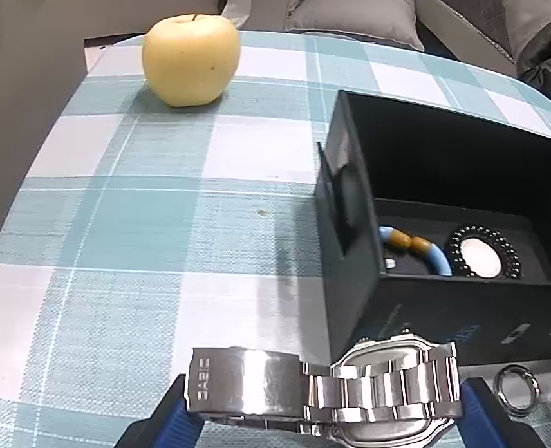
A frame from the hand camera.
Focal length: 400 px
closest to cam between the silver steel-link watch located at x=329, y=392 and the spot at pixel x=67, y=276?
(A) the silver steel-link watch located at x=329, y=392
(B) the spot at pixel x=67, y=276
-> A
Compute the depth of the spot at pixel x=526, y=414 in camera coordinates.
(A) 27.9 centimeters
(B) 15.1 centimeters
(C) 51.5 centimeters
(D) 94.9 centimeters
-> B
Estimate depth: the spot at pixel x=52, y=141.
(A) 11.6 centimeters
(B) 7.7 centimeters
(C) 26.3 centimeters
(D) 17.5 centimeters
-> C
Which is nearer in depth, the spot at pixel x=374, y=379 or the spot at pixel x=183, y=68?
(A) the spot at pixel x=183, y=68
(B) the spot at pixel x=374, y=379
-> B
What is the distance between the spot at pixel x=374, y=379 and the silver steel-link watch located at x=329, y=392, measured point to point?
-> 1.4 centimeters
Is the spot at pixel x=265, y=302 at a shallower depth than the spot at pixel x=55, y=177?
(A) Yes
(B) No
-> A
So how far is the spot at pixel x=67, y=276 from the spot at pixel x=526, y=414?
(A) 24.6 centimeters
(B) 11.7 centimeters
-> A
